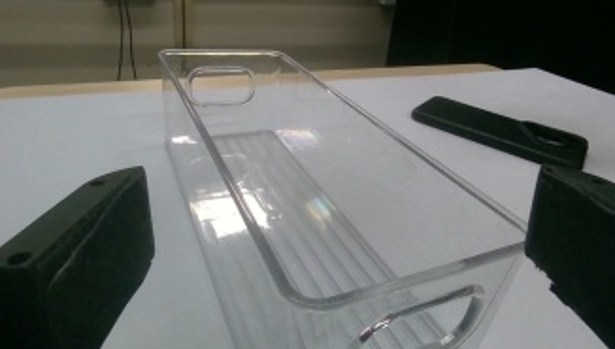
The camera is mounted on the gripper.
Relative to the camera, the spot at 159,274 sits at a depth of 22.0 cm.
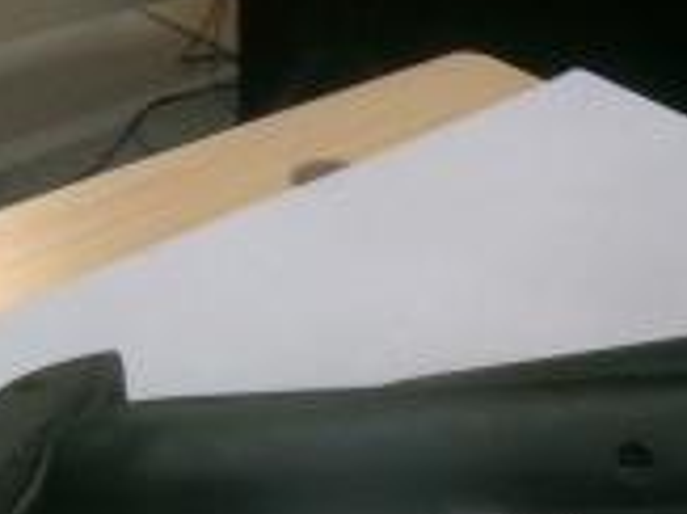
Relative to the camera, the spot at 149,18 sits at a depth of 241.4 cm.
